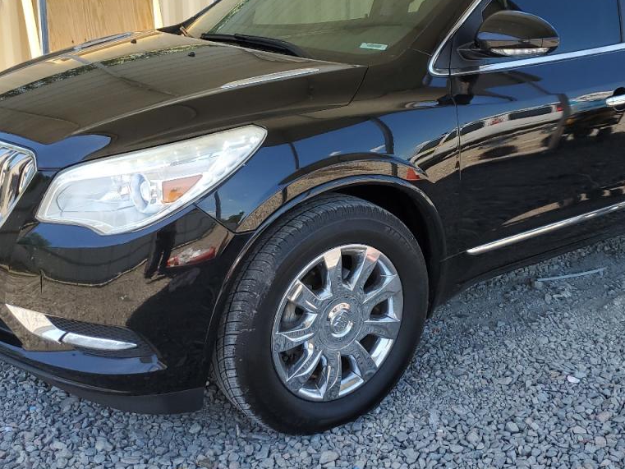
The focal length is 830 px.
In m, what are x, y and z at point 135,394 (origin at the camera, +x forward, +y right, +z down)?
(2.64, -0.53, 0.48)

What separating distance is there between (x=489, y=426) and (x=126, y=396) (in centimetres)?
128

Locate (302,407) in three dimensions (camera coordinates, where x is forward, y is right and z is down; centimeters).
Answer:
(288, -3, 58)

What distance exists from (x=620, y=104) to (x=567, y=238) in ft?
2.05

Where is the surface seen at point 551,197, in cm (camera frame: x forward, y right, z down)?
(338, 99, -15)

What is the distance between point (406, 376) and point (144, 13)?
591 centimetres

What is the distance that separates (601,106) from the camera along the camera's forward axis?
341cm

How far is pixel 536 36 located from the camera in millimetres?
2999

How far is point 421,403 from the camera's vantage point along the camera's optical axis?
10.4 ft

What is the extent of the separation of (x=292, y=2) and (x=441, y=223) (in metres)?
1.42

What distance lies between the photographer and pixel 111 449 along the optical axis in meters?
2.96

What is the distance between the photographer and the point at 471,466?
2815 mm

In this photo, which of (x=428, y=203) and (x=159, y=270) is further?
(x=428, y=203)

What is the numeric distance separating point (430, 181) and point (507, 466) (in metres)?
1.00

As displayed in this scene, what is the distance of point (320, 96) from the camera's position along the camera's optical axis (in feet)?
9.30

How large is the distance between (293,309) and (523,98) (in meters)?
1.23

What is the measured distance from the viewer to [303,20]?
3.64m

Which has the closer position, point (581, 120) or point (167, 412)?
point (167, 412)

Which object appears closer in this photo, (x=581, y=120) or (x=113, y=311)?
(x=113, y=311)

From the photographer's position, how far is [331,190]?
2.77m

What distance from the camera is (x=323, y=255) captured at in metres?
2.77
